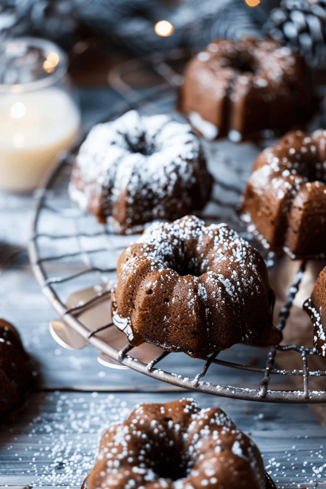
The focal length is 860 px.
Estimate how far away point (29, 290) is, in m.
0.623
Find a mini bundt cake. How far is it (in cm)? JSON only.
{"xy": [194, 289], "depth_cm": 49.2}
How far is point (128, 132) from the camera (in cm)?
61.9
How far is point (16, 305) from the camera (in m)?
0.609
